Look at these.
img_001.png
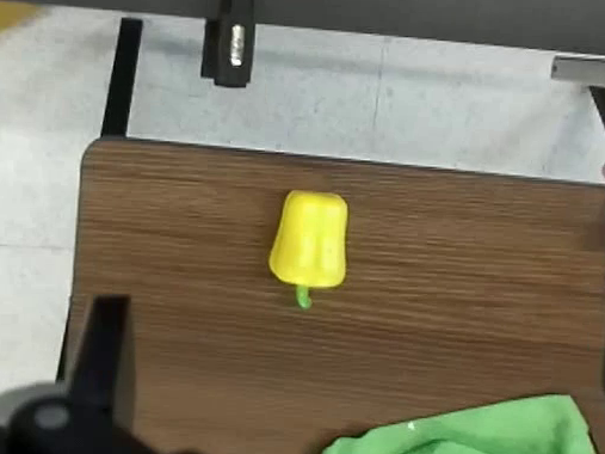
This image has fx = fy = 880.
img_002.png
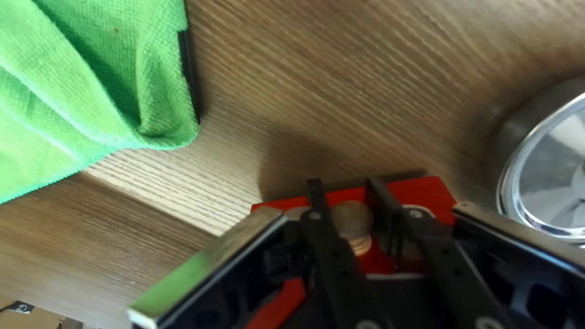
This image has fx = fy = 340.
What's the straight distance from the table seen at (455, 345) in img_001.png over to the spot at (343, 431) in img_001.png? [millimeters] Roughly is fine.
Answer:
98 mm
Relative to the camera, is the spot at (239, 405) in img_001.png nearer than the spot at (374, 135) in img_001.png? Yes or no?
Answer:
Yes.
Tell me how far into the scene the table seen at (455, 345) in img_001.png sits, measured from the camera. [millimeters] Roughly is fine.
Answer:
611 mm or so.
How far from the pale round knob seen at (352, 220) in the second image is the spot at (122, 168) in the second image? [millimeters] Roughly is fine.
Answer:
roughly 153 mm
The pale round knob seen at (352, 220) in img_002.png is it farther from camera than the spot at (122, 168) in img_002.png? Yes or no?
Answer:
No.
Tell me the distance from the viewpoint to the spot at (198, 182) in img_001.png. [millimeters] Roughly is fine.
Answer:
566 mm, roughly.
